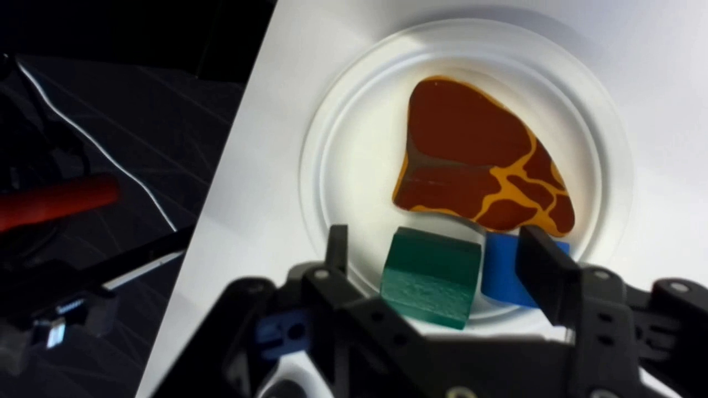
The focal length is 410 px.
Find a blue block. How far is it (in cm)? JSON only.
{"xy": [500, 270], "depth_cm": 18.2}
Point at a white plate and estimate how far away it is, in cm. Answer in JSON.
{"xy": [359, 138], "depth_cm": 20.2}
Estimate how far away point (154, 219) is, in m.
1.185
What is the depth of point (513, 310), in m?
0.201
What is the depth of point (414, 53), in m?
0.179
